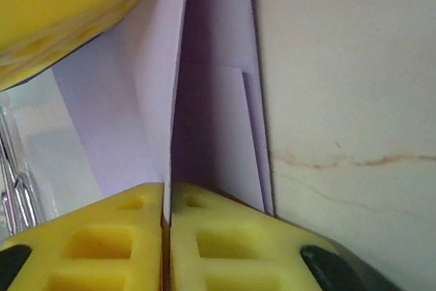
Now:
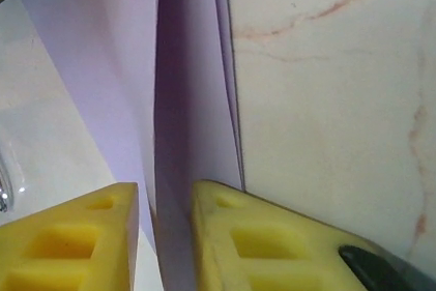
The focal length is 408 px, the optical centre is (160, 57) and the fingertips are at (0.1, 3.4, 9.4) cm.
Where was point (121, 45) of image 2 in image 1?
[148, 123]
